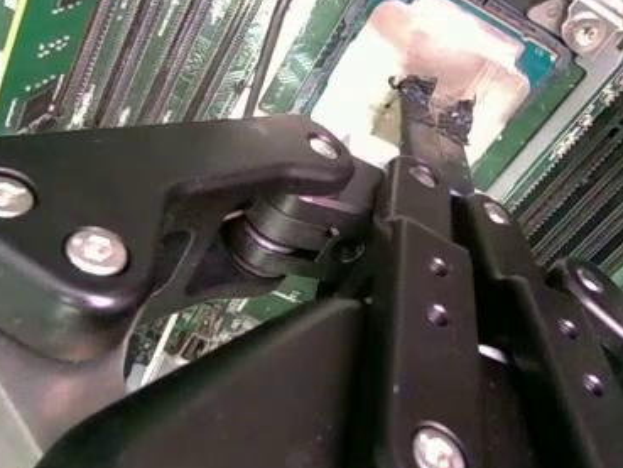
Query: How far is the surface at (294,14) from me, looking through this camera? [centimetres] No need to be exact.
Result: It's roughly 15 cm from the lens.
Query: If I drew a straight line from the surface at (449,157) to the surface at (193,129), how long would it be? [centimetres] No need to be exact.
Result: I'd say 6 cm.
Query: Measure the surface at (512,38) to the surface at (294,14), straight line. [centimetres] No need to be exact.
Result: About 5 cm.
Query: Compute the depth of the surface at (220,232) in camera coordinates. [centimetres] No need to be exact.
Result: Estimated at 11 cm.
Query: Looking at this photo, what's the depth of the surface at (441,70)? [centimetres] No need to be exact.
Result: Approximately 15 cm.
